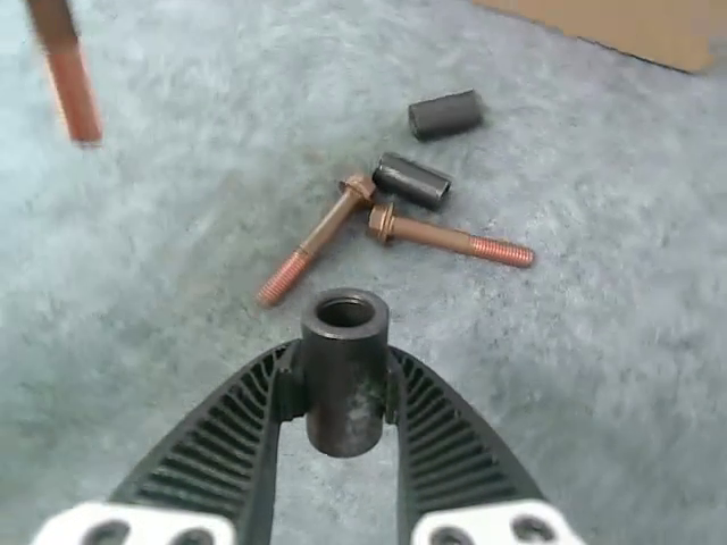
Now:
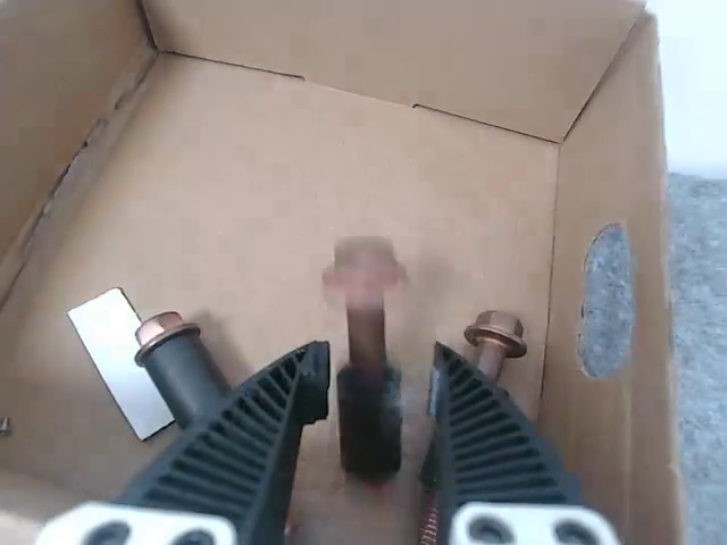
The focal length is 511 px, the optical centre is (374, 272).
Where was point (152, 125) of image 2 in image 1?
out of view
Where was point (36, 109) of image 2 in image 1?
out of view
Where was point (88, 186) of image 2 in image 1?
out of view
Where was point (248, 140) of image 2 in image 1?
out of view
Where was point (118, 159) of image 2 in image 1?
out of view
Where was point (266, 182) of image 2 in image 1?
out of view
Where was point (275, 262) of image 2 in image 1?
out of view
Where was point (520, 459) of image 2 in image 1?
on the gripper
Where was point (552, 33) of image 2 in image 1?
out of view
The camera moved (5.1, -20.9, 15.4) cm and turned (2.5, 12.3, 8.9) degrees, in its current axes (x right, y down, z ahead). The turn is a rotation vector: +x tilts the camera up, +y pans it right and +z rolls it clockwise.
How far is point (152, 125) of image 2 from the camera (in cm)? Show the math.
Match in image 1: out of view, so can't triangulate
Depth by eye ≈ 20.7 cm
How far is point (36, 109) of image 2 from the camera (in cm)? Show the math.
Match in image 1: out of view, so can't triangulate
Depth by eye ≈ 16.6 cm
